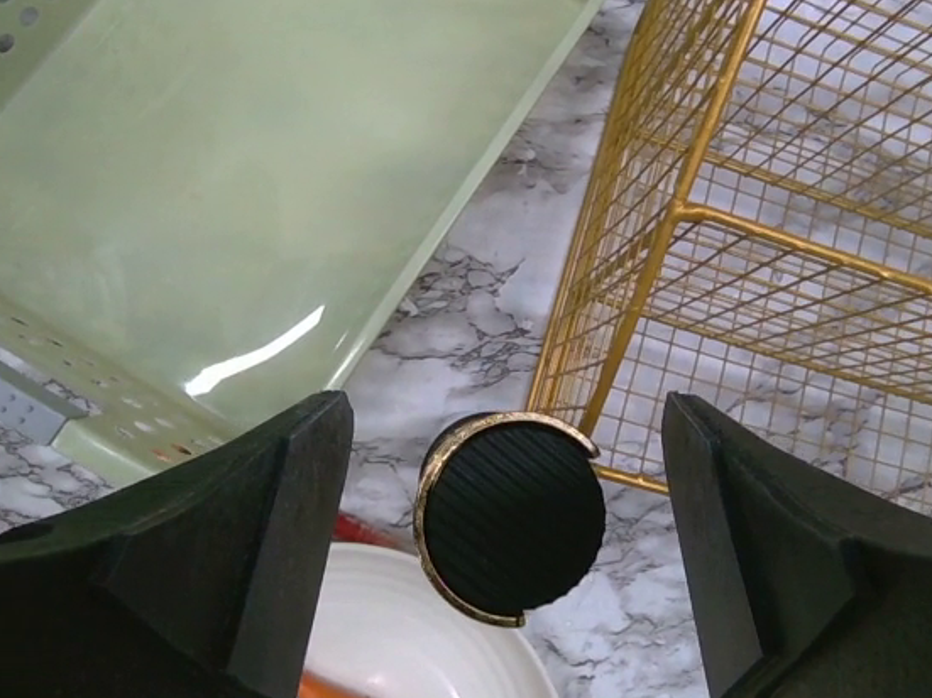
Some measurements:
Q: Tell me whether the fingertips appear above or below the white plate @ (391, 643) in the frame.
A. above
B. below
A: A
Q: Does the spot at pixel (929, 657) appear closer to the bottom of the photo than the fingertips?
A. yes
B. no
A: A
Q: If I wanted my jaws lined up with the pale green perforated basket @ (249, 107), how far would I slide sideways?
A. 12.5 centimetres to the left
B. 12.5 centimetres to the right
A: A
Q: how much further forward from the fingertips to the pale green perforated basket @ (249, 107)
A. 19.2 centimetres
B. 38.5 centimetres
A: A
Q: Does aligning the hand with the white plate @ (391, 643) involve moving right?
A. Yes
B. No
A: B
